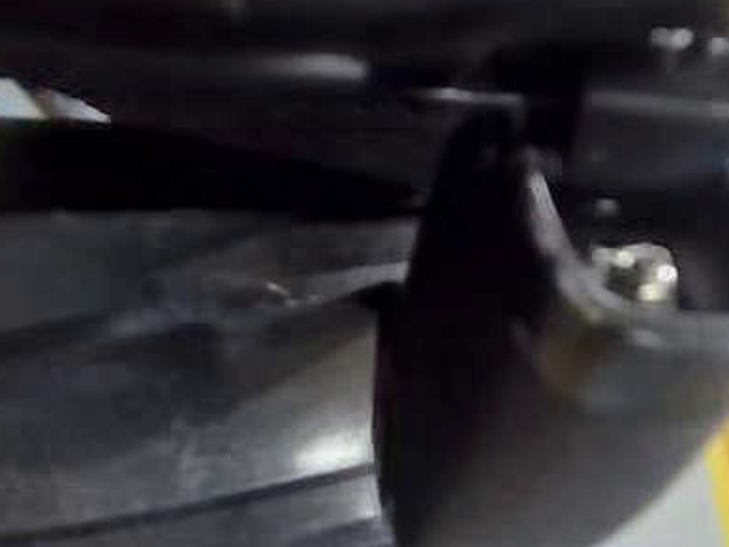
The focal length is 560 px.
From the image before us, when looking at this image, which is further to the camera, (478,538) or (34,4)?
(478,538)

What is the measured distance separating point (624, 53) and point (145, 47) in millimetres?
41

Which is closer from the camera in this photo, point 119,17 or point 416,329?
point 119,17

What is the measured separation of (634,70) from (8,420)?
0.075 meters

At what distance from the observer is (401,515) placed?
0.082 m

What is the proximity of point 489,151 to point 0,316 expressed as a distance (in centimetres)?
5.3

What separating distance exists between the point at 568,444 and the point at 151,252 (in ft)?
0.153

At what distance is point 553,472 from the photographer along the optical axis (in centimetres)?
5.9

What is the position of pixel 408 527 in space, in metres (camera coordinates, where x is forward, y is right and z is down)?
(0.081, 0.006, 0.035)

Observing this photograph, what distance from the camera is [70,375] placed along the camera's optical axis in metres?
0.065

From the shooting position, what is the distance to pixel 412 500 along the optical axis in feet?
0.260

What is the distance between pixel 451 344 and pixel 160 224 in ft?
0.112

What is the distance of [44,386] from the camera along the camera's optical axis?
0.210 ft

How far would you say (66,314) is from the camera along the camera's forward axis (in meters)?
0.060

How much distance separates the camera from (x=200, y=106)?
0.180 ft

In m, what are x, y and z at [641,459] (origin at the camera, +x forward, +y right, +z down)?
(0.053, 0.024, 0.016)

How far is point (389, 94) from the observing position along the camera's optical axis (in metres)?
0.058

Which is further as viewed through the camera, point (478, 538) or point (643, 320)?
point (478, 538)

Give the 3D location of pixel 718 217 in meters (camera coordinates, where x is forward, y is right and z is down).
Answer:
(0.047, 0.028, -0.004)

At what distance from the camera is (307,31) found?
0.046 meters

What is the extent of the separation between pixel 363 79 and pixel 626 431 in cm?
3.9
